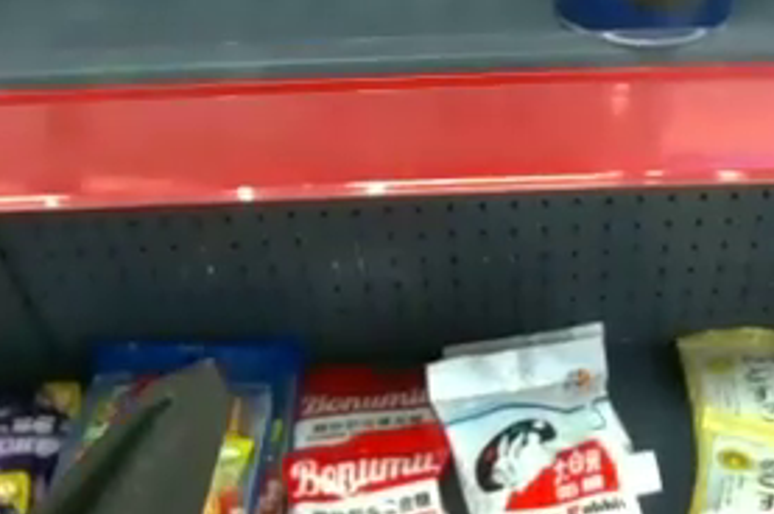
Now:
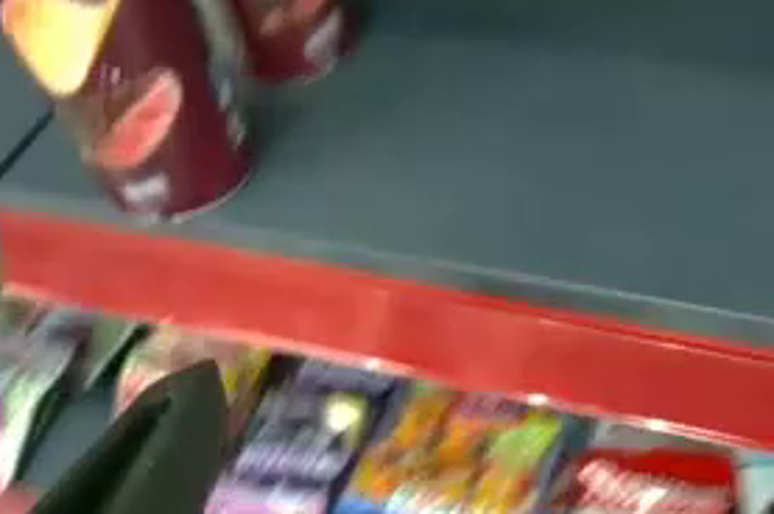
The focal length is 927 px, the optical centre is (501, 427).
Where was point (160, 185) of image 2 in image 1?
out of view
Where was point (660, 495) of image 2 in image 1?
[369, 476]
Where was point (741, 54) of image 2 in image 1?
out of view
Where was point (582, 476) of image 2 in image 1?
[287, 484]
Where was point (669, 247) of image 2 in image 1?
[271, 24]
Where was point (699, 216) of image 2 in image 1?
[298, 3]
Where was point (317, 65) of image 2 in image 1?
out of view
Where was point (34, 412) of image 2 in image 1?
out of view
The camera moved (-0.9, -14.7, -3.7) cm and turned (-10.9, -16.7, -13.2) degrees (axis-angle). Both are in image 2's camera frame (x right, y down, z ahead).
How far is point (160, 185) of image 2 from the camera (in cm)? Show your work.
Match in image 1: out of view, so can't triangulate
Estimated depth ≈ 36.6 cm
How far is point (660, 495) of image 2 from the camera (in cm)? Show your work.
Match in image 1: (369, 476)
Lens distortion: small
Corrected for the turn = (369, 476) rotated by (10.9, 16.7, 13.2) degrees = (652, 299)
Parallax in y = 299 - 495 = -196 px
Pixels from centre = 299 - 427 = -128 px
Depth = (focal length × move down - pixels from centre × move ahead) / parallax = (927 × (-14.7) - (-128) × (-3.7)) / (-196) = (-13626.9 - 473.6) / (-196) = -14100.5 / (-196) = 71.9 cm
